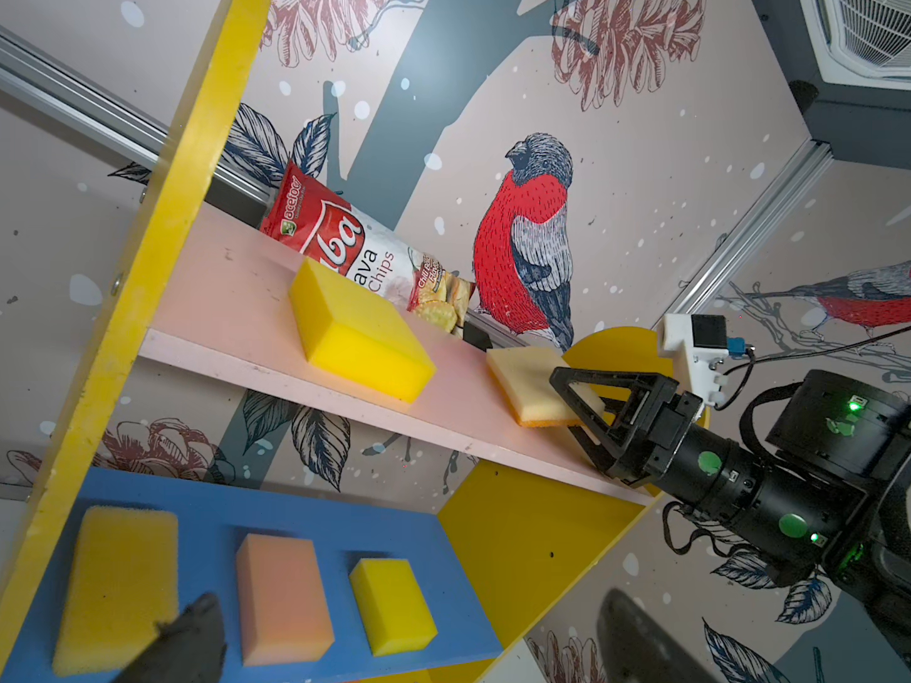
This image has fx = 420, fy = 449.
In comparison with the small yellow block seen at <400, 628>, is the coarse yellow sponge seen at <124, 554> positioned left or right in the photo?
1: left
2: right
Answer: 1: left
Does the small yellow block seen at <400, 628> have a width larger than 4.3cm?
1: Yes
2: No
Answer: 1: Yes
